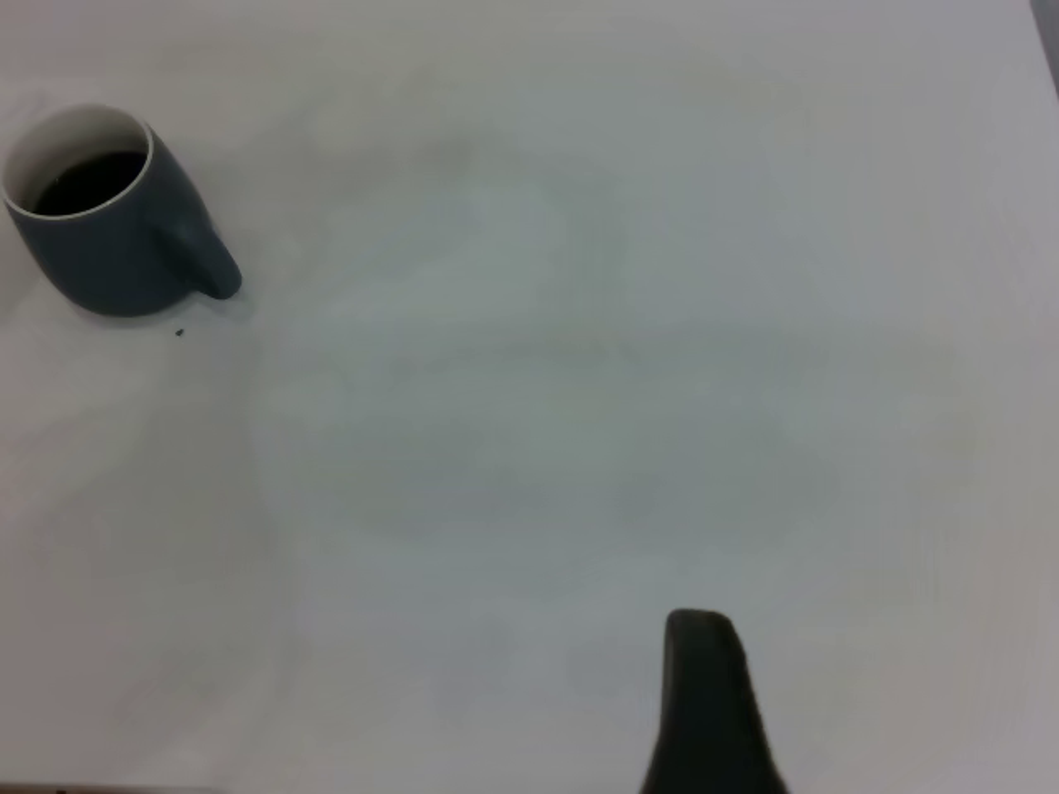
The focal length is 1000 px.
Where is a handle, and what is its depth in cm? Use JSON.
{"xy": [196, 255], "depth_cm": 48.6}
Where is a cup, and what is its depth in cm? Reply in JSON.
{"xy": [108, 214], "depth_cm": 45.4}
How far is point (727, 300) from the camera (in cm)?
51.4
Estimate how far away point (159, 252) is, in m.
0.48
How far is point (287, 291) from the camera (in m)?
0.52
